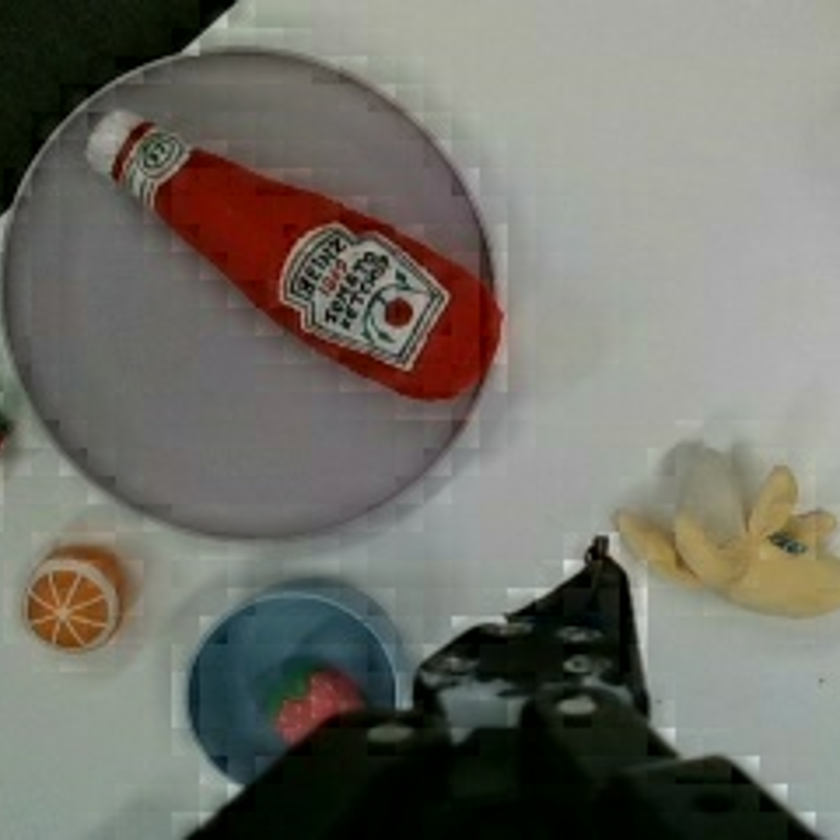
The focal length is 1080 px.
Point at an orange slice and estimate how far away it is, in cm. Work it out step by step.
Position in the image: (71, 596)
Edges: (73, 547), (73, 649)
Apparent span = 649 - 547 = 102 px
Real span: about 5.2 cm
Distance = focal length * real span / apparent span = 1080 * 5.2 / 102 = 55.1 cm
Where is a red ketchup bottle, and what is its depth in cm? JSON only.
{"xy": [386, 306], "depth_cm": 51.7}
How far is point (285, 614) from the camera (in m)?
0.562
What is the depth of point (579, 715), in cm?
10.8
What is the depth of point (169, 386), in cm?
56.9
